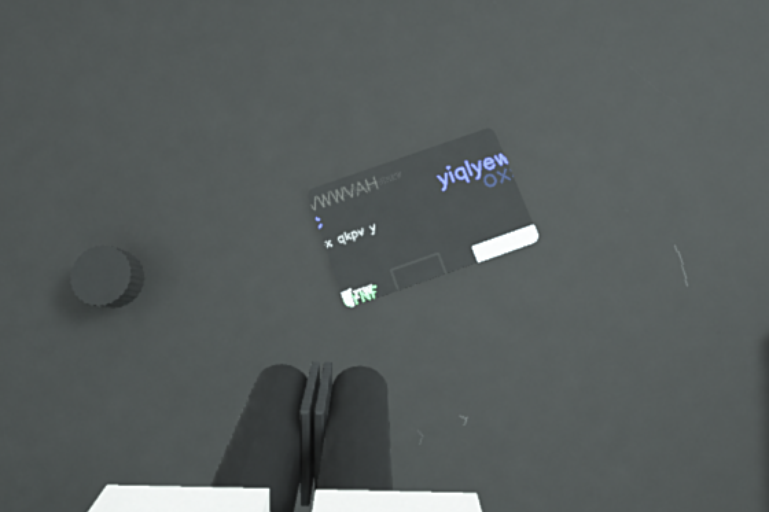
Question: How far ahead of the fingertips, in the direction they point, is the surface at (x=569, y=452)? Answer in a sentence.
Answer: Measured along the approach axis, the fingertips are short of the surface at (x=569, y=452) by 7.5 cm.

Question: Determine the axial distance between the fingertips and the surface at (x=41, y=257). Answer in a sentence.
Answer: The surface at (x=41, y=257) lies ahead of the gripper tips, along the gripper axis, by 11.3 cm.

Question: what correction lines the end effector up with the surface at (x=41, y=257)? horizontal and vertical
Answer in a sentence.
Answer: You point straight at the surface at (x=41, y=257) after moving 13.0 cm to the left and 0.3 cm up.

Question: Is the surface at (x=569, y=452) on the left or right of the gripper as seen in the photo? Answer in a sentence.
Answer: To line up with the surface at (x=569, y=452), the gripper must shift right.

